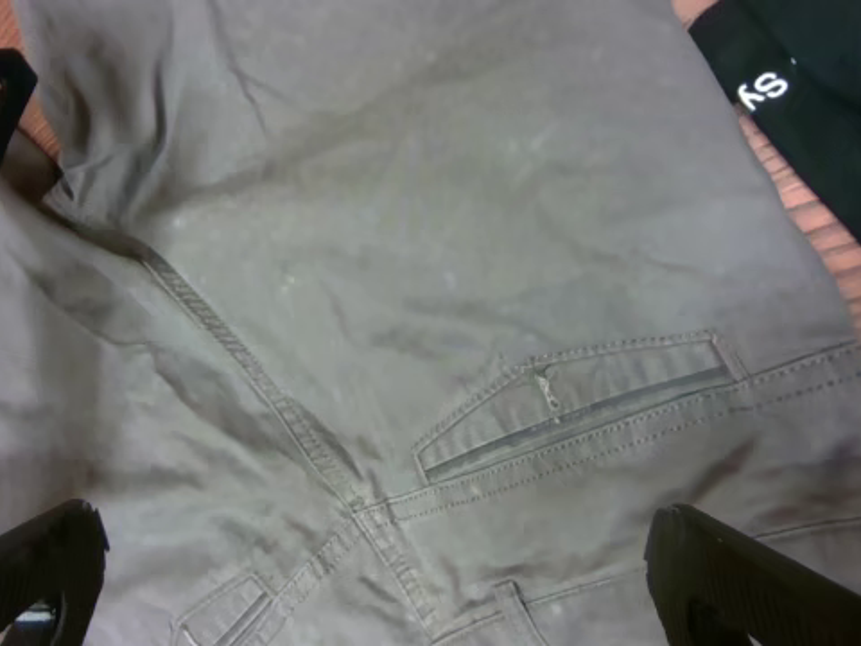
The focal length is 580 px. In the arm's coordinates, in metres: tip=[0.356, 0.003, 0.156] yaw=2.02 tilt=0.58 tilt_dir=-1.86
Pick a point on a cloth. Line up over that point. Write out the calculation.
Cloth: pixel (429, 323)
Where the gripper would land: (551, 386)
Error right in the image ≈ -0.055 m
Error up in the image ≈ 0.026 m
Image right, in the arm's axes = (cos(yaw), sin(yaw)) = (cos(2.02), sin(2.02)) = (-0.434, 0.901)
Image up, in the arm's axes = (-sin(yaw), cos(yaw)) = (-0.901, -0.434)
Move = error right · image right + error up · image up = -0.055 · (-0.434, 0.901) + 0.026 · (-0.901, -0.434) = (0.000, -0.061) m
Goal = tip + move = (0.356, 0.003) + (0.000, -0.061) = (0.356, -0.058) m
Distance to move = √(0.000² + (-0.061)²) = 0.061 m
Lined up before moving (within 0.02 m)? 0.061 ≥ 0.02, so no
